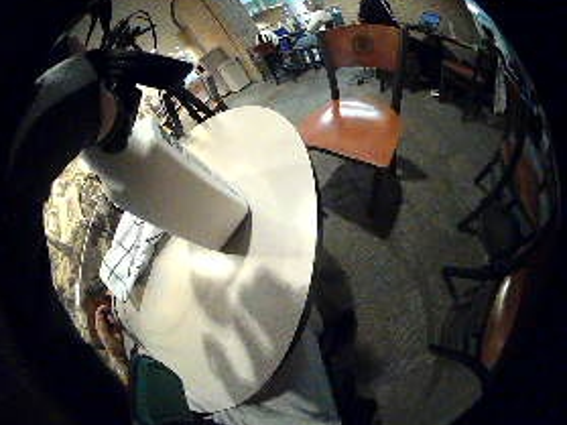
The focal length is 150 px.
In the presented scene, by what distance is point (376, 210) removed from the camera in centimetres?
80.1

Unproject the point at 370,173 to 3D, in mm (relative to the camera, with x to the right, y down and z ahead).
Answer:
(578, -250, 909)

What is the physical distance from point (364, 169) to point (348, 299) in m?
0.805

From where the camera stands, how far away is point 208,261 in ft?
0.552

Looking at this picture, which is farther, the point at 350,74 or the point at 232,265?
the point at 350,74

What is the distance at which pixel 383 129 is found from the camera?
46.3 cm

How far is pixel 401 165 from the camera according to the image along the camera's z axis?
83.1 cm

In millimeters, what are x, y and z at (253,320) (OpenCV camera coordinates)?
(-27, 98, 120)

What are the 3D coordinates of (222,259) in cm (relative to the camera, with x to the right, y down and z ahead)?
(-6.8, 5.3, 16.1)

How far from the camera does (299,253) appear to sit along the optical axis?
0.432 ft

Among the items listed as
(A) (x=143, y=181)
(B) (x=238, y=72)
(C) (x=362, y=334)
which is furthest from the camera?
(B) (x=238, y=72)

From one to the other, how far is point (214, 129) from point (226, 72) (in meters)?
3.556

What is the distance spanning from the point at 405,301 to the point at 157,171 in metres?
0.931

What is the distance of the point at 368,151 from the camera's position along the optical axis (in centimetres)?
45.1

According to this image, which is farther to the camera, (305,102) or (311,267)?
(305,102)

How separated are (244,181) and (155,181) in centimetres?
12.4

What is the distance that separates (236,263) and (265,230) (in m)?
0.046

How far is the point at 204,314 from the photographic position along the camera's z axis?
0.140 meters

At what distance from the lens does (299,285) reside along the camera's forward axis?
12.0 centimetres

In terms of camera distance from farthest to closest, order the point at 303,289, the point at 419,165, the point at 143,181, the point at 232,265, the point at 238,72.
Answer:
1. the point at 238,72
2. the point at 419,165
3. the point at 232,265
4. the point at 303,289
5. the point at 143,181

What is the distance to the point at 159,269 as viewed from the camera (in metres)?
0.202

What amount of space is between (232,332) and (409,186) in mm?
1073
